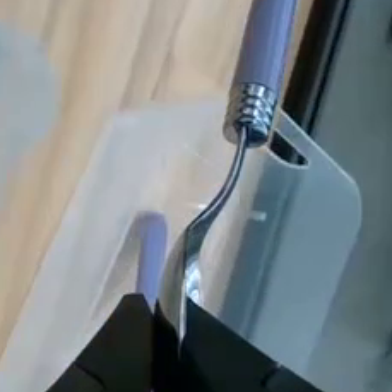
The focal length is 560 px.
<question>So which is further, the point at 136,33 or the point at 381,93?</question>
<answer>The point at 381,93.</answer>
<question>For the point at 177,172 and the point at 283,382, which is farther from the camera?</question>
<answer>The point at 177,172.</answer>
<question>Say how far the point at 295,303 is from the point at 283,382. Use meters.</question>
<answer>0.276 m.</answer>
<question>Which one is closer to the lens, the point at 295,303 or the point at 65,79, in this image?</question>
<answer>The point at 65,79.</answer>
